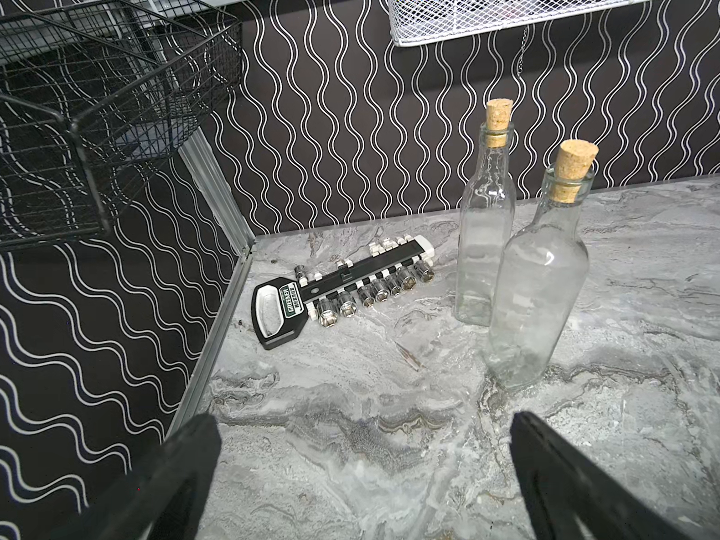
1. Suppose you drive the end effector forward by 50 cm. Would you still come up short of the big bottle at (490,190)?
no
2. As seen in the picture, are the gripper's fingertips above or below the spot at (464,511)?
The gripper's fingertips appear above the spot at (464,511) in the picture.
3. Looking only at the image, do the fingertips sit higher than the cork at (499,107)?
No.
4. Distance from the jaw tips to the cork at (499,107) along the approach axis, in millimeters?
I'd say 232 mm.
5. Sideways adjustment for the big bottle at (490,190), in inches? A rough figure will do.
5 in right or so.
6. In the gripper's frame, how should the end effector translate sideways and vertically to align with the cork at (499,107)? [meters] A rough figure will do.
Move 0.12 m right and 0.08 m up.
